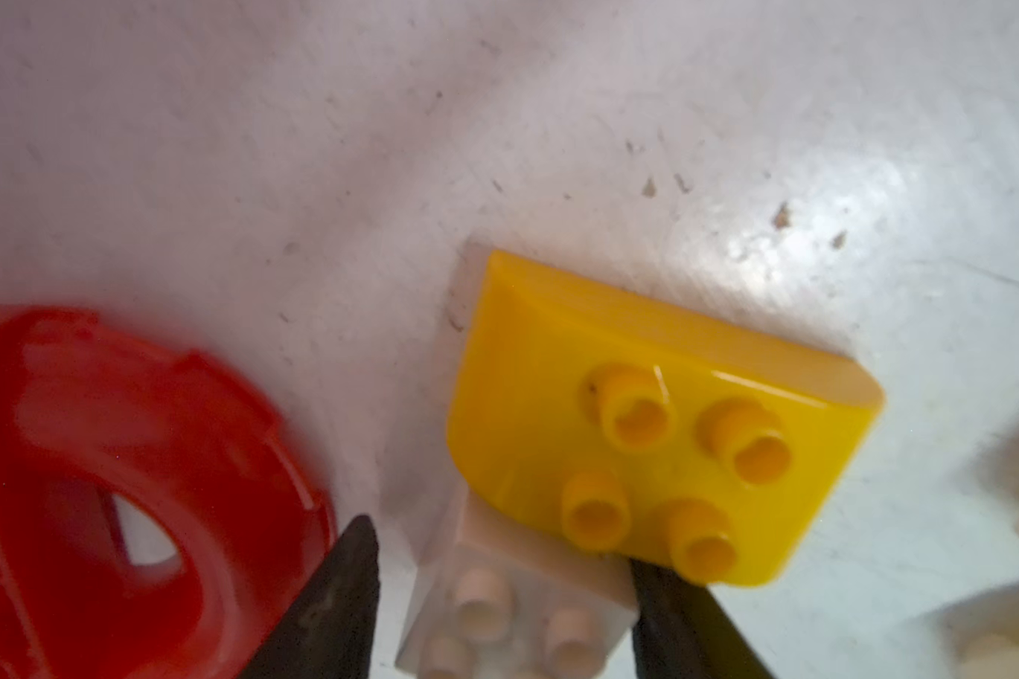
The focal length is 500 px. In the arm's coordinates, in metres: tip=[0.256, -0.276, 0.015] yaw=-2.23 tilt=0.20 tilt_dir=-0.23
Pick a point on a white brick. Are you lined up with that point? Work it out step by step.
White brick: at (512, 633)
Going straight down, the gripper lands at: (493, 548)
Offset right in the picture ≈ 0.004 m
Offset up in the picture ≈ 0.004 m
Picture right, in the arm's axes = (cos(yaw), sin(yaw)) = (cos(-2.23), sin(-2.23)) = (-0.612, -0.790)
Picture up, in the arm's axes = (-sin(yaw), cos(yaw)) = (0.790, -0.612)
Move = offset right × picture right + offset up × picture up = 0.004 × (-0.612, -0.790) + 0.004 × (0.790, -0.612) = (0.001, -0.006) m
New position = tip + move = (0.256, -0.276) + (0.001, -0.006) = (0.257, -0.282) m
Length of the move = √(0.001² + (-0.006)²) = 0.006 m
Lined up (within 0.02 m)? 0.006 < 0.02, so yes
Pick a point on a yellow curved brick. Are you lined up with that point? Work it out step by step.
Yellow curved brick: at (649, 422)
Going straight down, the gripper lands at: (493, 548)
Offset right in the picture ≈ 0.022 m
Offset up in the picture ≈ 0.039 m
Picture right, in the arm's axes = (cos(yaw), sin(yaw)) = (cos(-2.23), sin(-2.23)) = (-0.612, -0.790)
Picture up, in the arm's axes = (-sin(yaw), cos(yaw)) = (0.790, -0.612)
Move = offset right × picture right + offset up × picture up = 0.022 × (-0.612, -0.790) + 0.039 × (0.790, -0.612) = (0.017, -0.041) m
New position = tip + move = (0.256, -0.276) + (0.017, -0.041) = (0.273, -0.317) m
Length of the move = √(0.017² + (-0.041)²) = 0.044 m
Lined up (within 0.02 m)? 0.044 ≥ 0.02, so no
